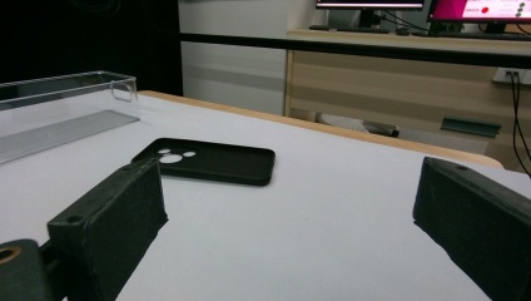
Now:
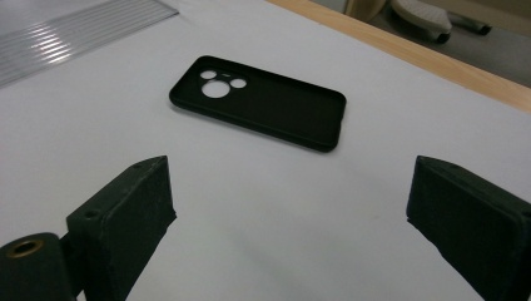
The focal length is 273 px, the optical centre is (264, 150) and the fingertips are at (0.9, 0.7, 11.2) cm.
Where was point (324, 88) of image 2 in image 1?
[257, 148]
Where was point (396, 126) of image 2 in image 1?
[317, 166]
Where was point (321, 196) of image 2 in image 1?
[261, 212]
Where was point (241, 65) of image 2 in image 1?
[190, 141]
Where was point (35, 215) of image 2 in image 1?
out of view
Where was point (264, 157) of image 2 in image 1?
[213, 193]
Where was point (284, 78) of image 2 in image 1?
[225, 145]
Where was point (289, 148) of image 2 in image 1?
[233, 186]
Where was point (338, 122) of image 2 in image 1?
[270, 166]
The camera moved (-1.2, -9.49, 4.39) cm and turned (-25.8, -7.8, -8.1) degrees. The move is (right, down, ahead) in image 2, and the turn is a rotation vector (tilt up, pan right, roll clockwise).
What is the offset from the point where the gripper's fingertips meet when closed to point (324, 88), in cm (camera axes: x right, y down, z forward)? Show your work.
Same point in image 1: (257, 148)
Lens distortion: small
With the camera's turn undone = (257, 148) rotated by (25.8, 7.8, 8.1) degrees = (306, 17)
Shift in y = 17 - 88 = -71 px
Pixels from centre = 17 - 150 = -133 px
Depth = (focal length * move down - pixels from centre * move ahead) / shift = (273 * (-9.49) - (-133) * 4.39) / (-71) = (-2590.77 - (-583.87)) / (-71) = -2006.9 / (-71) = 28.3 cm
Right of the camera = (x - centre x) * depth / focal length = (324 - 264) * 28.3 / 273 = 6.2 cm
Down from the camera = (y - centre y) * depth / focal length = (88 - 150) * 28.3 / 273 = -6.4 cm
From the fingertips = (right, down, depth) - fingertips = (6.2, -6.4, 28.3) - (0.9, 0.7, 11.2) = (5.3, -7.1, 17.1) cm
Would the fingertips close on that exact spot? no
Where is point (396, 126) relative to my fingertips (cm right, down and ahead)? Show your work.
Same point in image 1: (317, 166)
Lens distortion: small
With the camera's turn undone = (317, 166) rotated by (25.8, 7.8, 8.1) degrees = (369, 47)
Shift in y = 47 - 126 = -79 px
Pixels from centre = 47 - 150 = -103 px
Depth = (focal length * move down - pixels from centre * move ahead) / shift = (273 * (-9.49) - (-103) * 4.39) / (-79) = (-2590.77 - (-452.17)) / (-79) = -2138.6 / (-79) = 27.1 cm
Right of the camera = (x - centre x) * depth / focal length = (396 - 264) * 27.1 / 273 = 13.1 cm
Down from the camera = (y - centre y) * depth / focal length = (126 - 150) * 27.1 / 273 = -2.4 cm
From the fingertips = (right, down, depth) - fingertips = (13.1, -2.4, 27.1) - (0.9, 0.7, 11.2) = (12.2, -3.1, 15.9) cm
Would the fingertips close on that exact spot? no
